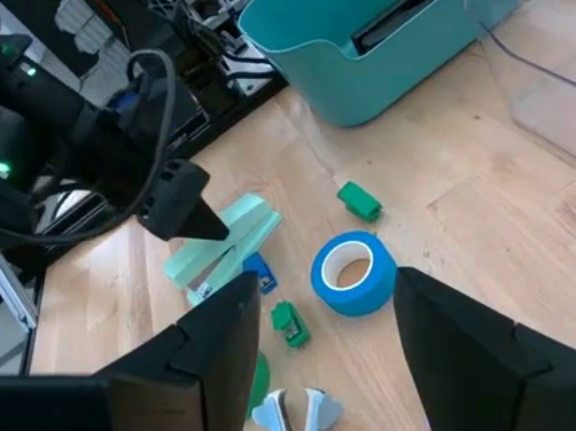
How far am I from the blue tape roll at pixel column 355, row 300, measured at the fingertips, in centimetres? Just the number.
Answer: 21.0
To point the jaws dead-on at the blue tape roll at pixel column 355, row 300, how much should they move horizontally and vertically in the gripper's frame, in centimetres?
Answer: 3.9 right; 11.2 down
